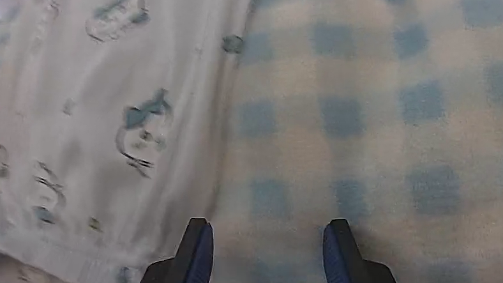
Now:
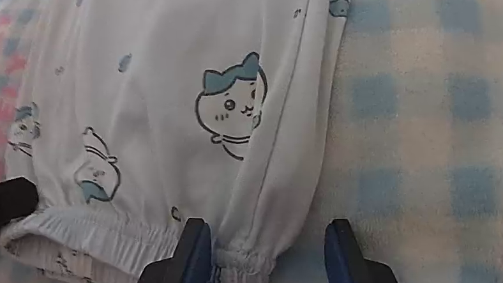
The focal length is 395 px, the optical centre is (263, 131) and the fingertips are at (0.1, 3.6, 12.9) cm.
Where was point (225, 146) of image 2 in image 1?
[141, 170]
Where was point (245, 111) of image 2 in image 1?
[156, 139]
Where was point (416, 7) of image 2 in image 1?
[295, 38]
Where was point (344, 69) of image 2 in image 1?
[234, 97]
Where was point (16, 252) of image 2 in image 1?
out of view
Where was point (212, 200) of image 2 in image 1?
[123, 215]
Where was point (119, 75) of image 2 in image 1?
[63, 116]
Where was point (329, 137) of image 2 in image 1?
[221, 156]
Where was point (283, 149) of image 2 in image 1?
[178, 169]
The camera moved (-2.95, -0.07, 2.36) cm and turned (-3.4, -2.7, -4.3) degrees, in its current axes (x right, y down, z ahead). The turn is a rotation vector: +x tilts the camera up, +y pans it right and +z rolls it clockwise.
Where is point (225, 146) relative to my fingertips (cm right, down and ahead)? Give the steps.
Match in image 1: (141, 170)
Lens distortion: too large to triangulate
Depth ≈ 13.4 cm
Right of the camera = (x − centre x) × depth ÷ focal length = (225 − 263) × 13.4 ÷ 395 = -1.3 cm
Down from the camera = (y − centre y) × depth ÷ focal length = (146 − 131) × 13.4 ÷ 395 = 0.5 cm
Offset = (right, down, depth) − fingertips = (-1.3, 0.5, 13.4) − (0.1, 3.6, 12.9) = (-1.4, -3.1, 0.5) cm
Would the fingertips close on that exact spot? no
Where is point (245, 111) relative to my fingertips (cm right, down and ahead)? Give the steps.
Match in image 1: (156, 139)
Lens distortion: small
Without the rotation = (156, 139) rotated by (3.4, 2.7, 4.3) degrees = (176, 108)
Shift in x = 176 − 245 = -69 px
Pixels from centre = 176 − 263 = -87 px
Depth = (focal length × move right − pixels from centre × move ahead) ÷ shift = (395 × (-2.95) − (-87) × 2.36) ÷ (-69) = (-1165.25 − (-205.32)) ÷ (-69) = -959.93 ÷ (-69) = 13.9 cm
Right of the camera = (x − centre x) × depth ÷ focal length = (245 − 263) × 13.9 ÷ 395 = -0.6 cm
Down from the camera = (y − centre y) × depth ÷ focal length = (111 − 131) × 13.9 ÷ 395 = -0.7 cm
Offset = (right, down, depth) − fingertips = (-0.6, -0.7, 13.9) − (0.1, 3.6, 12.9) = (-0.7, -4.3, 1.0) cm
Would the fingertips close on that exact spot? no
